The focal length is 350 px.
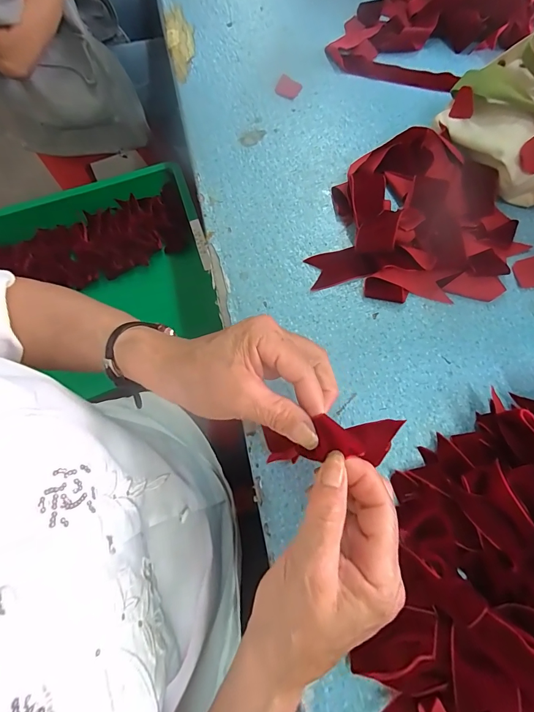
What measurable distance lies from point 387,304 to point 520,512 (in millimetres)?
193

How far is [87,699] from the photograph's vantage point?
204 mm

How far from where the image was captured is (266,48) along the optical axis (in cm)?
46.3

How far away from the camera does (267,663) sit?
0.216 metres

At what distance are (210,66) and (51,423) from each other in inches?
20.20

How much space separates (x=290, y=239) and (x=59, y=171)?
80.0 cm

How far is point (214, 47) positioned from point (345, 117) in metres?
0.238

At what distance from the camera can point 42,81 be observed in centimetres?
63.3

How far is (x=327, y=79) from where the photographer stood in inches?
16.84

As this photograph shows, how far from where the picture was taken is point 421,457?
308 millimetres

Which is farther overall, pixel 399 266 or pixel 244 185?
pixel 244 185

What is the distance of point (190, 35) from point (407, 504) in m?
0.680

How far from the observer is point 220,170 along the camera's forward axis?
409 millimetres

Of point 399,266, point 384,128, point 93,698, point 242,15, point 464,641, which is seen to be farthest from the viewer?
point 242,15

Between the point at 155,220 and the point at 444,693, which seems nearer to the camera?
the point at 444,693

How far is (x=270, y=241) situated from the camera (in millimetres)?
376

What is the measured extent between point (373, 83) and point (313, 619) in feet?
1.885

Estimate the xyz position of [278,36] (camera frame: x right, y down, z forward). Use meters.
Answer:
(0.018, -0.500, 0.466)

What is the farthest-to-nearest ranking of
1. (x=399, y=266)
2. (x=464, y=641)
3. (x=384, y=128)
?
(x=384, y=128), (x=399, y=266), (x=464, y=641)

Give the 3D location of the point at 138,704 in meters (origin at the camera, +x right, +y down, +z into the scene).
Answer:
(-0.058, 0.164, 0.224)

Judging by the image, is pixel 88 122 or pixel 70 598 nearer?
pixel 70 598

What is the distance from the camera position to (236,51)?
0.463 m

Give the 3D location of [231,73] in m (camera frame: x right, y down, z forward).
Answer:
(-0.051, -0.414, 0.455)
